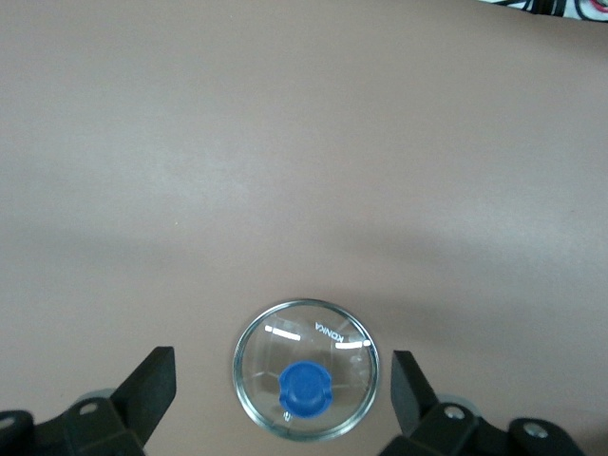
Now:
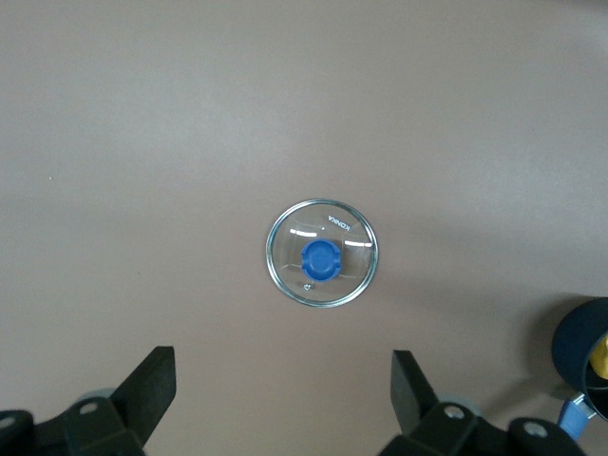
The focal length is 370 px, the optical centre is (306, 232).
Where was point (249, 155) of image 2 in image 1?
[213, 241]
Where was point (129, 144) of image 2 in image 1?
[57, 224]
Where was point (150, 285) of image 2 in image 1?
hidden
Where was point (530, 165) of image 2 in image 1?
[572, 260]
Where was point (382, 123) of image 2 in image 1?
[385, 205]
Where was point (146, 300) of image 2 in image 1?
hidden
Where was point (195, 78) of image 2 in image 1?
[146, 142]
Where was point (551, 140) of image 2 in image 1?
[597, 228]
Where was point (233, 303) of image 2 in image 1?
[188, 433]
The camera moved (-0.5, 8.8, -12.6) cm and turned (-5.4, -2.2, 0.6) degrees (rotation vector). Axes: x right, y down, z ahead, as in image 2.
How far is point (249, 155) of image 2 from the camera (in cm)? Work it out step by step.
In image 1: (213, 241)
Lens distortion: small
With the camera's turn undone = (213, 241) rotated by (5.4, 2.2, -0.6) degrees = (228, 207)
Disparity in y = 207 - 155 = 52 px
Pixels from centre = 207 - 232 = -25 px
Depth = (focal length * move down - pixels from centre * move ahead) / disparity = (370 * 8.8 - (-25) * (-12.6)) / 52 = (3256 - 315) / 52 = 2941 / 52 = 56.6 cm
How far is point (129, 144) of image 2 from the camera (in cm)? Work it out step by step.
In image 1: (57, 224)
Lens distortion: small
With the camera's turn undone = (57, 224) rotated by (5.4, 2.2, -0.6) degrees = (75, 192)
Disparity in x = 75 - 129 = -54 px
Pixels from centre = 75 - 306 = -231 px
Depth = (focal length * move right - pixels from centre * move ahead) / disparity = (370 * (-0.5) - (-231) * (-12.6)) / (-54) = (-185 - 2910.6) / (-54) = -3095.6 / (-54) = 57.3 cm
